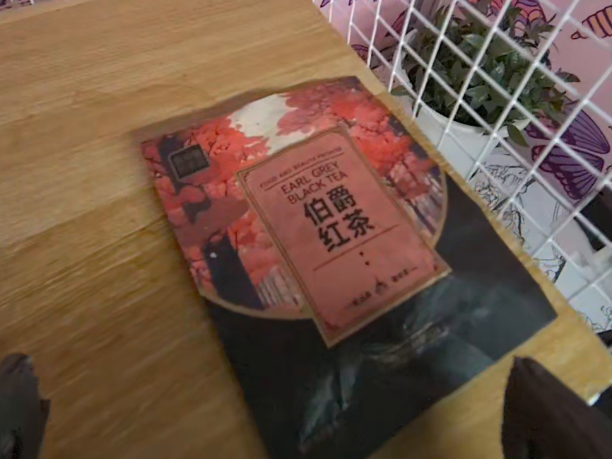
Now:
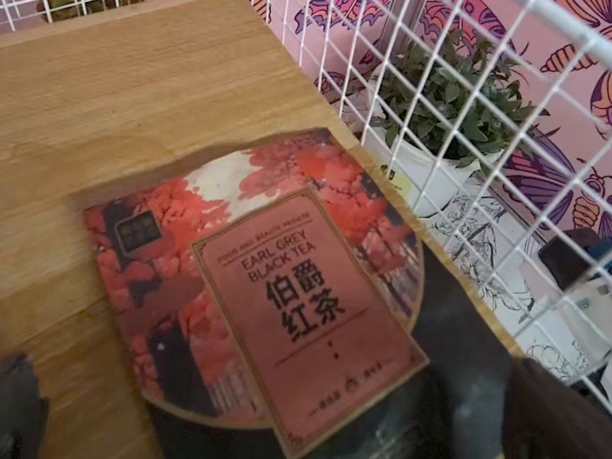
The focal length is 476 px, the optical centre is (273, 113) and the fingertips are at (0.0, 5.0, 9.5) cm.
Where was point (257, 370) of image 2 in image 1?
[298, 273]
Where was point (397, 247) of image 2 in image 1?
[422, 177]
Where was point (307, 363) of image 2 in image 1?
[341, 269]
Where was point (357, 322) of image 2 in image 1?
[386, 237]
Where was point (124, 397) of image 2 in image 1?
[182, 296]
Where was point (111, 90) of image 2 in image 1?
[157, 45]
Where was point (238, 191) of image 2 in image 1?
[276, 128]
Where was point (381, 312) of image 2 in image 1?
[408, 230]
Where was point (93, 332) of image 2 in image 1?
[154, 245]
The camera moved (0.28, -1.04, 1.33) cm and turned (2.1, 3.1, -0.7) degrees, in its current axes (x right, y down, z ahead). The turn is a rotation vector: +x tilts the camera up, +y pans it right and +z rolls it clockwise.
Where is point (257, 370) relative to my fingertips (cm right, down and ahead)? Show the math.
Same point in image 1: (298, 273)
Lens distortion: small
Without the rotation = (298, 273) rotated by (-2.1, -3.1, 0.7) degrees = (270, 293)
Disparity in y = 293 - 370 = -77 px
Pixels from centre = 293 - 113 = 180 px
Depth = (focal length * move down - pixels from centre * move ahead) / disparity = (476 * (-1.04) - 180 * 1.33) / (-77) = (-495.04 - 239.4) / (-77) = -734.44 / (-77) = 9.5 cm
Right of the camera: about -0.3 cm
Down from the camera: about 4.8 cm
Offset = (right, down, depth) - fingertips = (-0.3, 4.8, 9.5) - (0.0, 5.0, 9.5) = (-0.3, -0.2, 0.0) cm
Between the fingers? yes
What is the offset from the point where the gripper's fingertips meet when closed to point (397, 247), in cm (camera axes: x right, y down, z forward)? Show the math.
Same point in image 1: (422, 177)
Lens distortion: small, but non-square pixels can throw off triangulation
Depth: about 12.7 cm
Right of the camera: about 3.3 cm
Down from the camera: about 3.4 cm
Offset = (right, down, depth) - fingertips = (3.3, 3.4, 12.7) - (0.0, 5.0, 9.5) = (3.3, -1.6, 3.2) cm
Between the fingers? no
